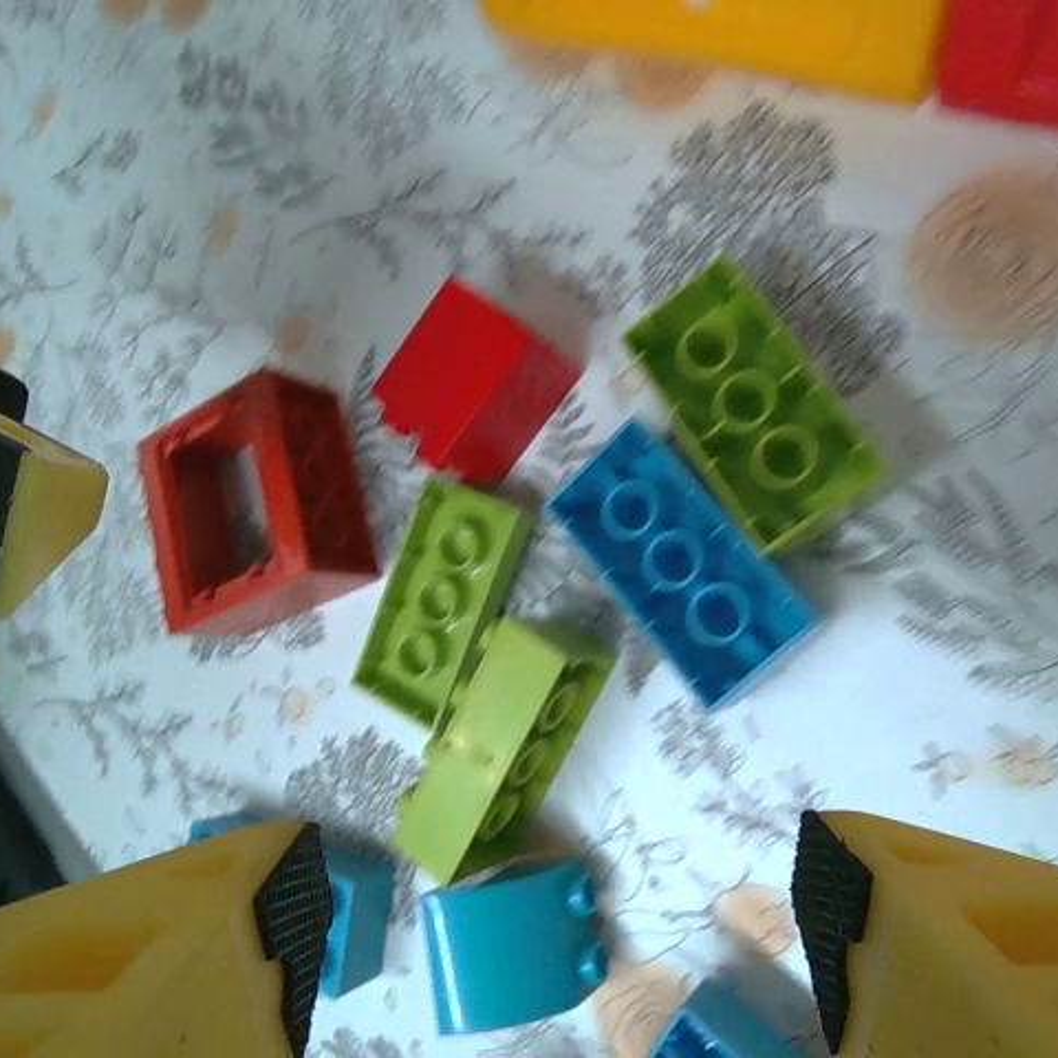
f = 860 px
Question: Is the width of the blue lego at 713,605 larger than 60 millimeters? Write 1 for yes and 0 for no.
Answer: 0

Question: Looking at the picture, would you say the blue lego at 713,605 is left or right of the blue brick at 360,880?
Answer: right

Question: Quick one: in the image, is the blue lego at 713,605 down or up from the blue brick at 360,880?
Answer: up

